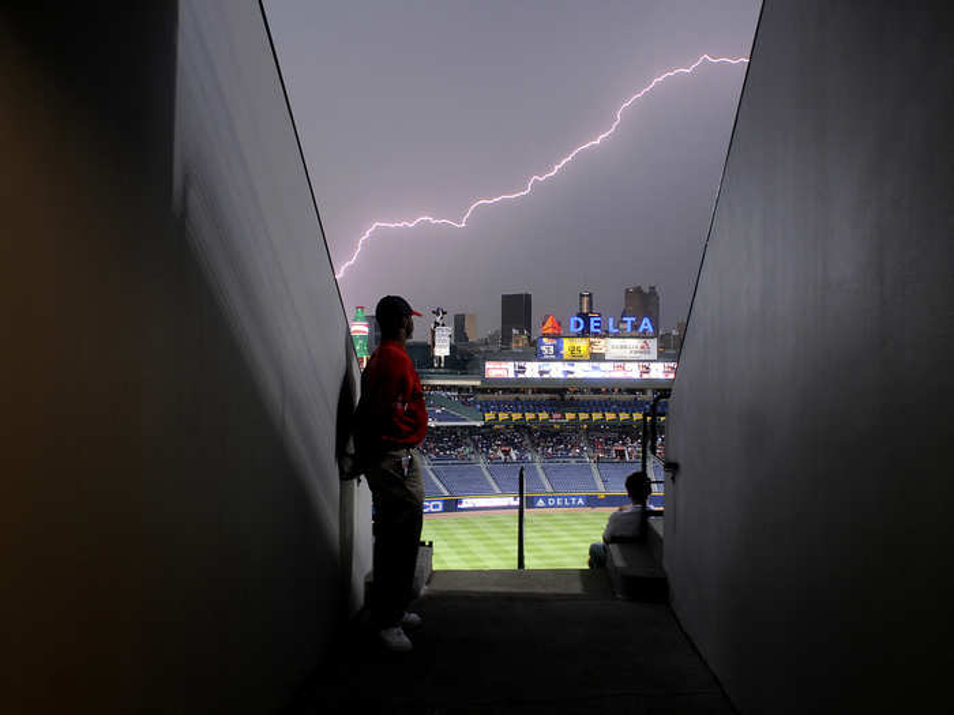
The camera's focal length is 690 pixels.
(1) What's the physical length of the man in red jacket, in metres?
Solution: 1.82
